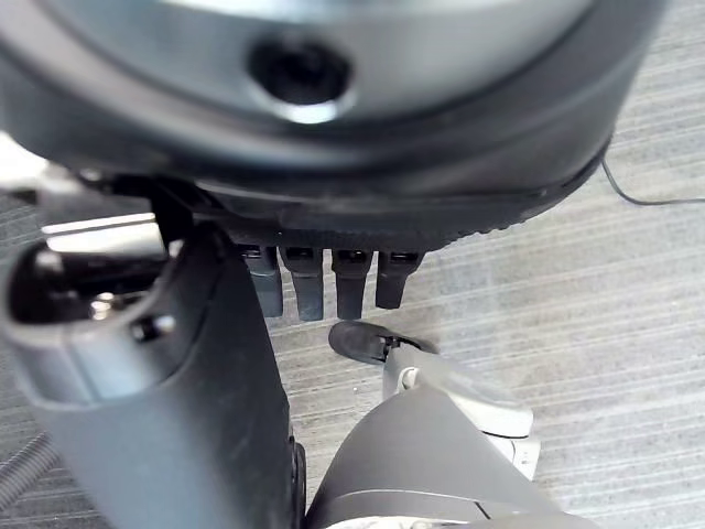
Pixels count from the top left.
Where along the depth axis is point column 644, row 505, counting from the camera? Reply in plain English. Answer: Seen from the camera, point column 644, row 505 lies at a depth of 0.54 meters.
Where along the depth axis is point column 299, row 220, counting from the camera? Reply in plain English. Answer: Seen from the camera, point column 299, row 220 lies at a depth of 0.07 meters.
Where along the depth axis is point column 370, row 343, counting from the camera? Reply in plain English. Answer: Seen from the camera, point column 370, row 343 lies at a depth of 0.55 meters.
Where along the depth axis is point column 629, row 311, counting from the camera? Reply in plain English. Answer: Seen from the camera, point column 629, row 311 lies at a depth of 0.55 meters.
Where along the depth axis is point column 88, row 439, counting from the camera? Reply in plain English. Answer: Seen from the camera, point column 88, row 439 lies at a depth of 0.05 meters.
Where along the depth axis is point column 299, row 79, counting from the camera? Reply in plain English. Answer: Seen from the camera, point column 299, row 79 lies at a depth of 0.04 meters.
